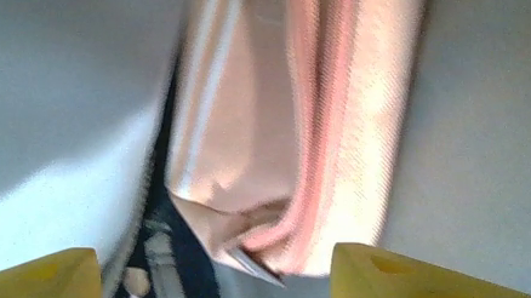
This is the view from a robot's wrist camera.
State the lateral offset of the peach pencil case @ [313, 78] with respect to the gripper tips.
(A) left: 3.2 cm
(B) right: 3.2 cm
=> B
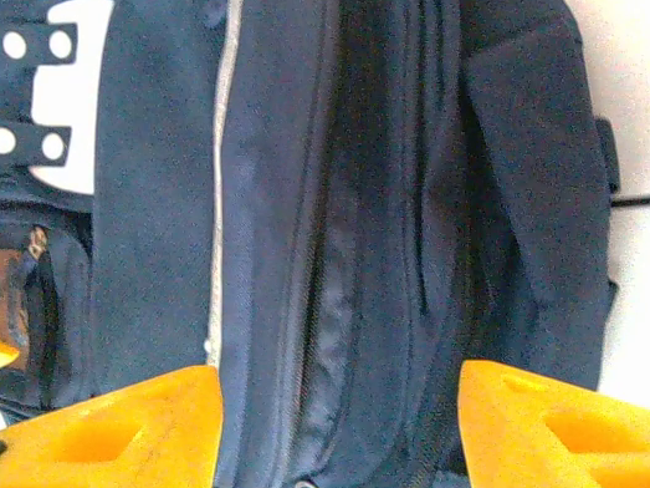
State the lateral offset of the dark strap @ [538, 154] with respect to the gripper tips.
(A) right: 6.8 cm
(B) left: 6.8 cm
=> A
